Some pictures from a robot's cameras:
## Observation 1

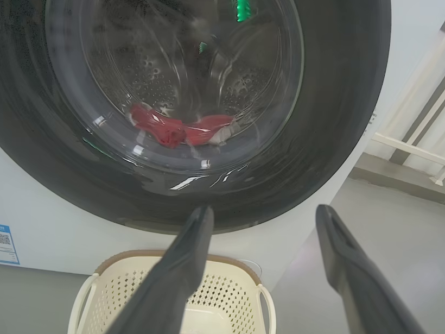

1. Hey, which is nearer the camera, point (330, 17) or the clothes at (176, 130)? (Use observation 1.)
point (330, 17)
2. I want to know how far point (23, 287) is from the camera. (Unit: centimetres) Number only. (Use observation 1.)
52.5
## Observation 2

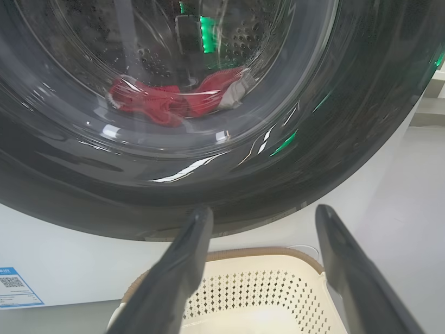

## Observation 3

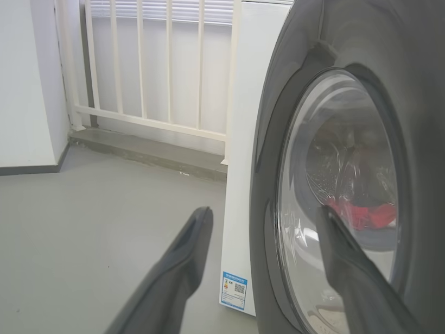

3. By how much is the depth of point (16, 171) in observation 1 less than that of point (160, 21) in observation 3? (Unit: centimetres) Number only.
103.0
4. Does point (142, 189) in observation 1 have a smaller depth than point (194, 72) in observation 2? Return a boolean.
False
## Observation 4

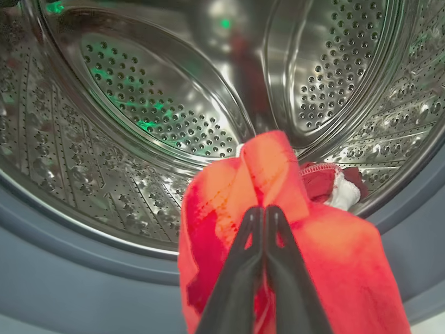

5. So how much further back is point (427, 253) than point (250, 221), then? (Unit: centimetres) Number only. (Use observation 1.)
53.7
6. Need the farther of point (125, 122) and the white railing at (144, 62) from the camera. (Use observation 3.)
point (125, 122)
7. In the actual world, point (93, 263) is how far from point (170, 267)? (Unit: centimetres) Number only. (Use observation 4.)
5.2
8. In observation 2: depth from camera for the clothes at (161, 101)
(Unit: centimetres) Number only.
34.5
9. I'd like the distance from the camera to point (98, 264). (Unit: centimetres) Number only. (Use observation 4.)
19.4
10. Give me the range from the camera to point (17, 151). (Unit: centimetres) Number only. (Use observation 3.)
151.7
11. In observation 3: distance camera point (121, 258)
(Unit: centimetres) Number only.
91.3
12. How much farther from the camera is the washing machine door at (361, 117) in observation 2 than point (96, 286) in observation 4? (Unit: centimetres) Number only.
6.7
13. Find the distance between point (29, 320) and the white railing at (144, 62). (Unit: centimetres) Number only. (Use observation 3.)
130.1
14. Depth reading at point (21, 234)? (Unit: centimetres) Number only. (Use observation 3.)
102.9
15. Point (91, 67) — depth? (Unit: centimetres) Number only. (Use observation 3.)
173.0
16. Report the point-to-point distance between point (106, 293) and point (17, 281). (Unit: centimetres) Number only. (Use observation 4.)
4.9
